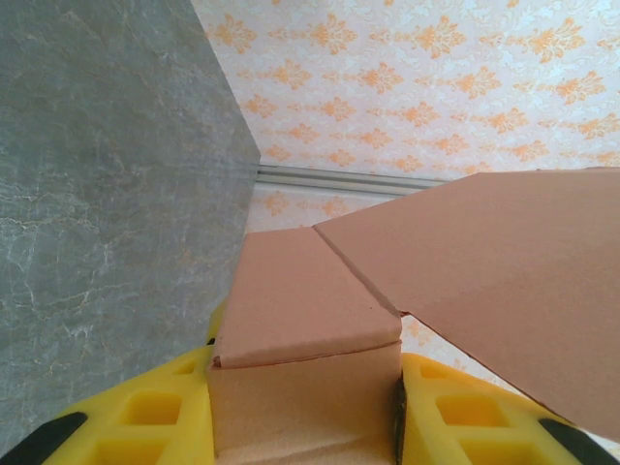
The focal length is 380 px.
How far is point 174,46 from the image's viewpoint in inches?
16.23

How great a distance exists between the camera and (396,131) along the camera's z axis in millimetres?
617

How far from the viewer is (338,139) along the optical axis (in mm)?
666

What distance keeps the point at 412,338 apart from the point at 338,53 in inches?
18.57

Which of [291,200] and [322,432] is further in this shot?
[291,200]

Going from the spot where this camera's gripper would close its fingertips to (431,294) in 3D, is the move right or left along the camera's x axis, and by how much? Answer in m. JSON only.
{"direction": "right", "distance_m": 0.031}

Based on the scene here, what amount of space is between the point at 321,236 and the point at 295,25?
383 mm

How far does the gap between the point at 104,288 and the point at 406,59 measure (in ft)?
1.403

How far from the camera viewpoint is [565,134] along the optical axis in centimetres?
55.3

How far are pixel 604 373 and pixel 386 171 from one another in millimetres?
705

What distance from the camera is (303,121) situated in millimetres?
635

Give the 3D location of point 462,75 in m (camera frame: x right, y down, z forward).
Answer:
(0.200, -0.201, 0.481)

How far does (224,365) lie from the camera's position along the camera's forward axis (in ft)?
0.234

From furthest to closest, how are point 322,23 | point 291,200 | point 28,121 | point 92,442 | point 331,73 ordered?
point 291,200
point 331,73
point 322,23
point 28,121
point 92,442

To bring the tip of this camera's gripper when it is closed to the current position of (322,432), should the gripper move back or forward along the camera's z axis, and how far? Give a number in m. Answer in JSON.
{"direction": "back", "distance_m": 0.017}

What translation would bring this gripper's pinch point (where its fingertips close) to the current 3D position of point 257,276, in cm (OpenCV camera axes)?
(-1.5, -2.2, 2.0)

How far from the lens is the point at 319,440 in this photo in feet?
0.250

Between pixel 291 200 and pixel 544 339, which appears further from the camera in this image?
pixel 291 200

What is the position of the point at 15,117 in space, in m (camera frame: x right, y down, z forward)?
(-0.185, -0.074, 0.241)

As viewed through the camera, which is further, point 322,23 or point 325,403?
point 322,23

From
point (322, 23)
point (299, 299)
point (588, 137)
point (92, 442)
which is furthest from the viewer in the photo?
point (588, 137)

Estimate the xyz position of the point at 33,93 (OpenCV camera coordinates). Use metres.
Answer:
(-0.181, -0.093, 0.251)

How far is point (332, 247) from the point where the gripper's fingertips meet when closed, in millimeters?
58

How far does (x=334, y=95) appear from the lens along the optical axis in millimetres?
560

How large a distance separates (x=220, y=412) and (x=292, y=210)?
2.361 ft

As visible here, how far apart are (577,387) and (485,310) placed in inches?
0.97

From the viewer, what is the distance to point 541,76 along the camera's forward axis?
46.0cm
